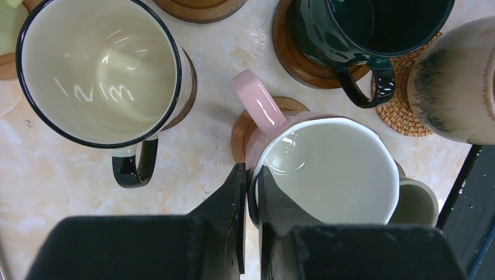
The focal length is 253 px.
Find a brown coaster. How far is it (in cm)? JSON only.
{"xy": [240, 131], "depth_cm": 24.5}
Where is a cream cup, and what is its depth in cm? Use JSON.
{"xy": [100, 66], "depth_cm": 21.8}
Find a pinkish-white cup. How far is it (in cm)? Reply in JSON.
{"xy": [330, 169], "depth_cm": 17.4}
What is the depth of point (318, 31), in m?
0.17
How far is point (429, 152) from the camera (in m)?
0.28
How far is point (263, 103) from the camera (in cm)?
13.4
